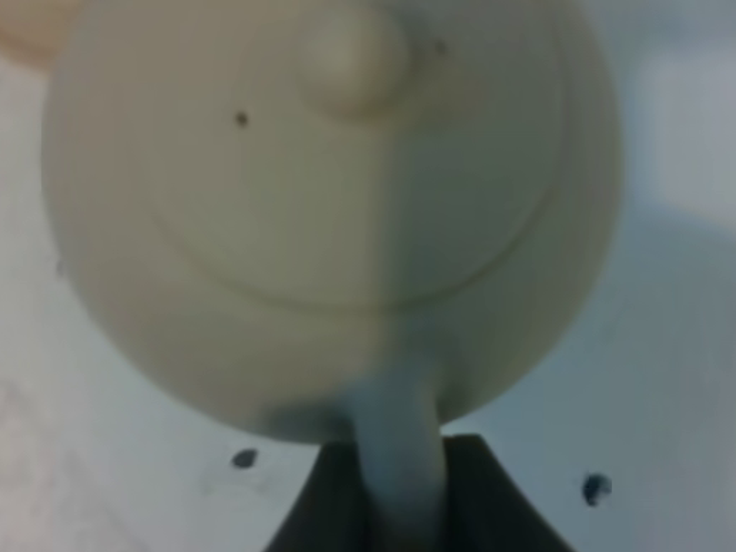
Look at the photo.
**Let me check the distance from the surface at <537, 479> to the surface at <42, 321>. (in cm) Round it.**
About 15 centimeters apart.

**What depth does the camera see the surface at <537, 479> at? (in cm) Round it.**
Maybe 27 centimeters.

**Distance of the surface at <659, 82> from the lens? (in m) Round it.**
0.28 meters.

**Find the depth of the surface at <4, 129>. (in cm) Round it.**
Roughly 24 centimeters.

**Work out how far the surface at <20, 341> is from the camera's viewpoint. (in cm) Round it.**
It's 24 centimeters away.

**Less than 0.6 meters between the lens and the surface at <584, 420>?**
yes

